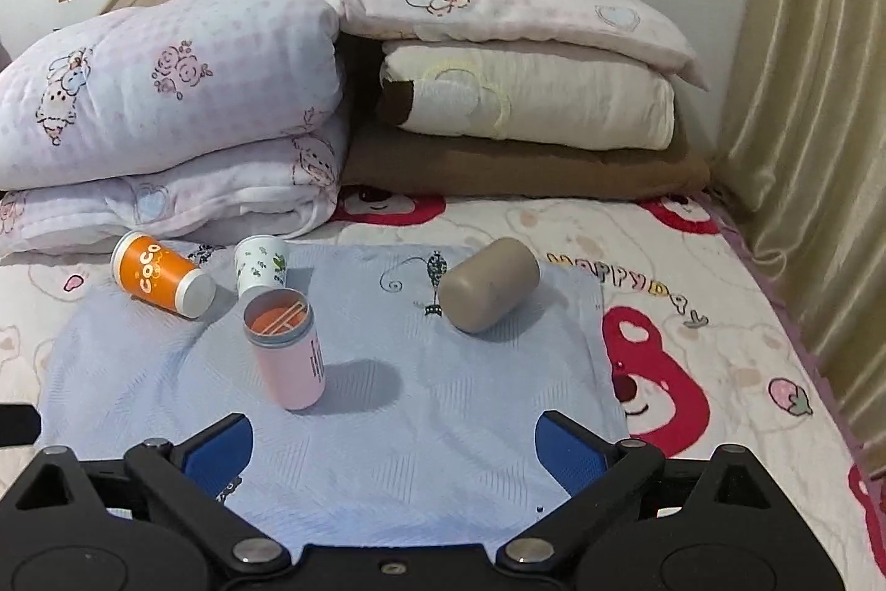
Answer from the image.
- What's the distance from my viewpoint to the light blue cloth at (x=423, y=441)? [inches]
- 16.6 inches
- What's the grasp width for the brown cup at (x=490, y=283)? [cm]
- 7.6 centimeters
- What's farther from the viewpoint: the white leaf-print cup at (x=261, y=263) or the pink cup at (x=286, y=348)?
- The white leaf-print cup
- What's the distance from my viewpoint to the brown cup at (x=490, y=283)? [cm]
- 47.4 centimeters
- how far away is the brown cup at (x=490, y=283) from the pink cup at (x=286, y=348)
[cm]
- 22.3 centimeters
